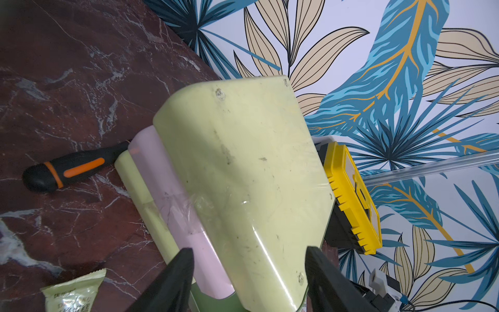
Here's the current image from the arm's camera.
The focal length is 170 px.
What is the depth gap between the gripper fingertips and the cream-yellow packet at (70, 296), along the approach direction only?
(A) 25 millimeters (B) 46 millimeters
B
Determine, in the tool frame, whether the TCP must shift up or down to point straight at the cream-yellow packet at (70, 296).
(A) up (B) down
B
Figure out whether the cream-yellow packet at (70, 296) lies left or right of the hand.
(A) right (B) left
B
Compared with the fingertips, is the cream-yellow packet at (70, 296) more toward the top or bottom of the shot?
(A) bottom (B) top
A
